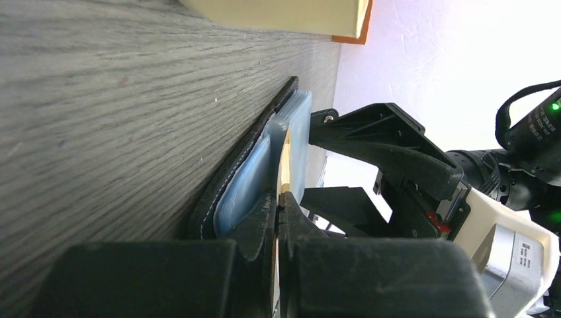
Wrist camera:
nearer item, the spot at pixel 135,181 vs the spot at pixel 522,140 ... The spot at pixel 135,181
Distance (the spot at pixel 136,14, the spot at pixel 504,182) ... 263 mm
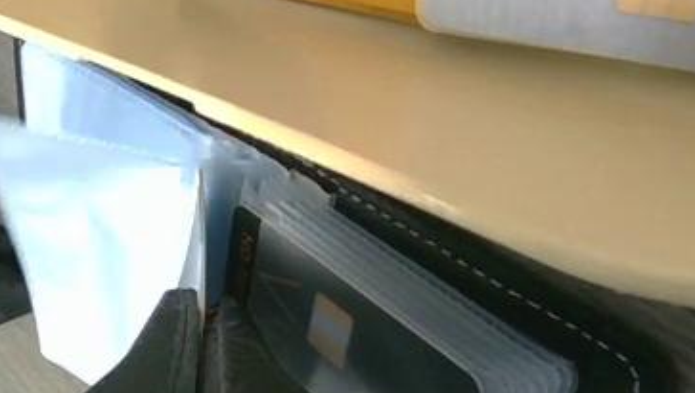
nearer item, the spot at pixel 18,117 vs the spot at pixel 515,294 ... The spot at pixel 515,294
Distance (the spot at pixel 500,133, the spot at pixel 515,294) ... 40 mm
